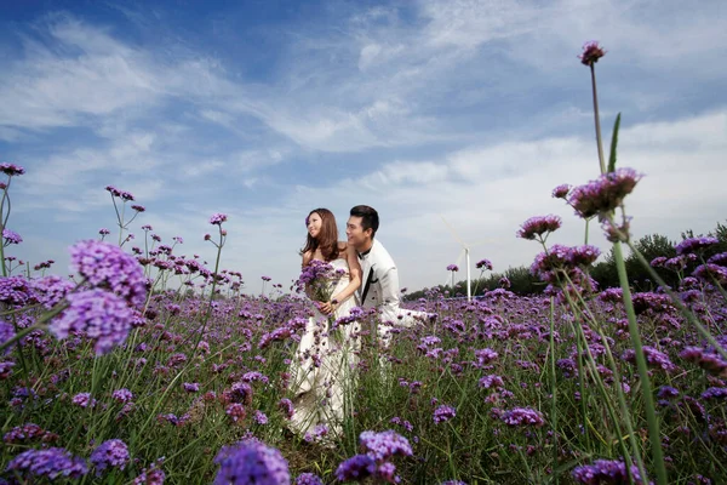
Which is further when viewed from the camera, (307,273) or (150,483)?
(307,273)

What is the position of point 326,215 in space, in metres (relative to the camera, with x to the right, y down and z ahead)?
(-0.56, -0.41, 6.39)

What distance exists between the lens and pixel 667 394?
224 cm

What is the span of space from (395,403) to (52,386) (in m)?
2.38

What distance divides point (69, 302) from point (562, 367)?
3.05 m

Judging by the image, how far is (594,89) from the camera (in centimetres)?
133

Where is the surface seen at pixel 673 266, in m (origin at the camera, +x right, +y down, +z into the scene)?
(2.86, 0.22, 3.89)

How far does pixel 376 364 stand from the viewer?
4117 mm

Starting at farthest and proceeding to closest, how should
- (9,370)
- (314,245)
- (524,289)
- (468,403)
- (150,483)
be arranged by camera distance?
(524,289)
(314,245)
(468,403)
(9,370)
(150,483)

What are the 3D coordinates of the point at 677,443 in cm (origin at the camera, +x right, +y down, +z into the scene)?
(208, 132, 278)

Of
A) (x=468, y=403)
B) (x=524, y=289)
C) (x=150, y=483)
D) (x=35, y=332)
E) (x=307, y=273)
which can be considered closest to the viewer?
(x=150, y=483)

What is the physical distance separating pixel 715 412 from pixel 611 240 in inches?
109

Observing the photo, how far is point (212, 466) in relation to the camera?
2.39 meters

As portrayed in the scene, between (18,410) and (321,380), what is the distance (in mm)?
2881

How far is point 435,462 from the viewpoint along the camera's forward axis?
2709 mm

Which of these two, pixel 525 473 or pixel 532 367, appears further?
pixel 532 367

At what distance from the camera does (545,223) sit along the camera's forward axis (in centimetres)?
214

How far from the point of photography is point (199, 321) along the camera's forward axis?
21.3ft

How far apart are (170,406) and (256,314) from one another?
11.5ft

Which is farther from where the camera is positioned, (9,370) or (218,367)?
(218,367)

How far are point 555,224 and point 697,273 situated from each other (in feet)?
4.61

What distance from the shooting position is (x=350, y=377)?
3.14 m

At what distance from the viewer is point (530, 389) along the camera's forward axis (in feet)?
11.8
